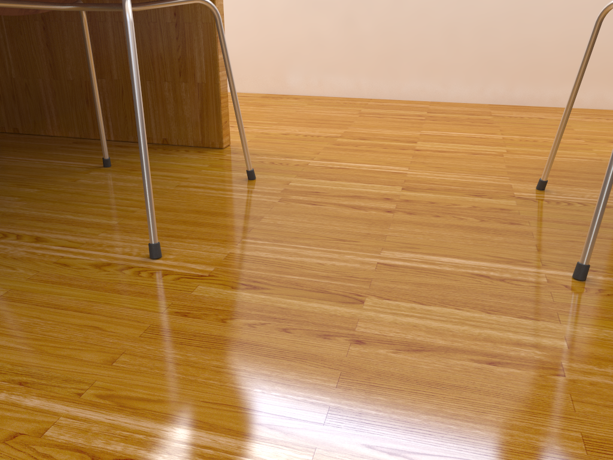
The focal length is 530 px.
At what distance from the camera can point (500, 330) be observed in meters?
0.62

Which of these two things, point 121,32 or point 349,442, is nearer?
point 349,442

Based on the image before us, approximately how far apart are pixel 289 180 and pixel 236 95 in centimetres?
21

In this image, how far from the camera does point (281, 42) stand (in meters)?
2.21

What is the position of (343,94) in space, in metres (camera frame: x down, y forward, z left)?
(-0.57, 2.22, -0.15)

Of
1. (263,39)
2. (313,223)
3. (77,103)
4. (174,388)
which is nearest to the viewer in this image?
(174,388)

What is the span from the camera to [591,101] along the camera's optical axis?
1988 mm

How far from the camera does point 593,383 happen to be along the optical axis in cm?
53

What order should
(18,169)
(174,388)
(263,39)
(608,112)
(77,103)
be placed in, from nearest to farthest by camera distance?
(174,388) → (18,169) → (77,103) → (608,112) → (263,39)

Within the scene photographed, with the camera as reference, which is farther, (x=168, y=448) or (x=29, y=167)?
(x=29, y=167)

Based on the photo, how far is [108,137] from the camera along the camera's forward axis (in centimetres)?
148

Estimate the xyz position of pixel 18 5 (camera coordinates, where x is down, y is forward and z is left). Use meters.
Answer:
(-0.36, 0.84, 0.46)

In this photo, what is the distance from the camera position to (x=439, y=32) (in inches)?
80.1

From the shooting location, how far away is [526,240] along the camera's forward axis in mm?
864

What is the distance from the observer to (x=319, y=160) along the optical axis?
1.31 meters

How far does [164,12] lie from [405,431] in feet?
3.88

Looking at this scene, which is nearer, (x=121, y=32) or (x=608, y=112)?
(x=121, y=32)

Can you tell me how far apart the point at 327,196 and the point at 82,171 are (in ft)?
1.89

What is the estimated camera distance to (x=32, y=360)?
0.56 meters

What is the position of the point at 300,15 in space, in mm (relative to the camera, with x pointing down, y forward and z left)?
(-865, 2146, 23)

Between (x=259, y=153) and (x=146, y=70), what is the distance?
1.19 ft

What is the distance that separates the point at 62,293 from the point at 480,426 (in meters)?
0.53

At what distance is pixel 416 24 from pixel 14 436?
1976 mm
